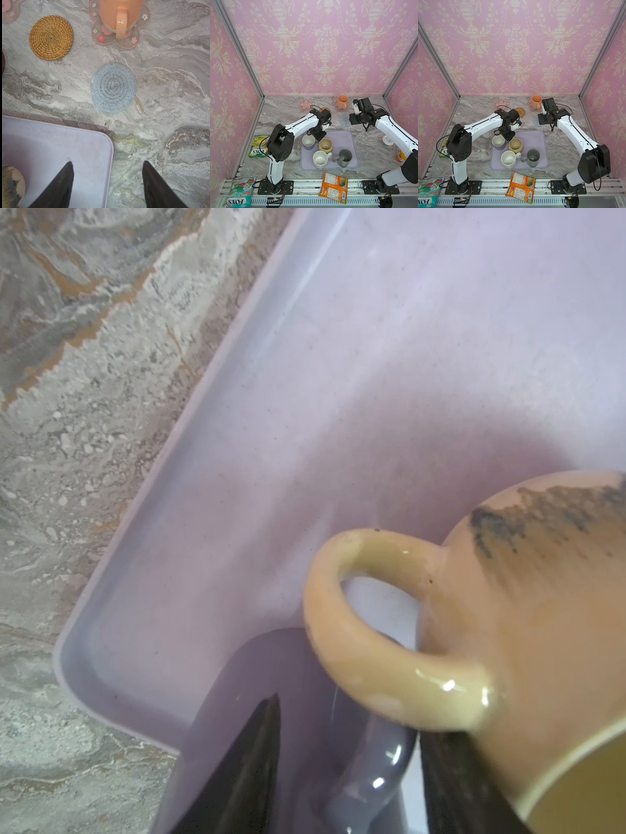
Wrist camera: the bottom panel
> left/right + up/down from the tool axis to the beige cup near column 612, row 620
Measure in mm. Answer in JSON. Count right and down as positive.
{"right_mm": 49, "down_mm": -42}
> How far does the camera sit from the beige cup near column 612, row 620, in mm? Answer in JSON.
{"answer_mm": 65}
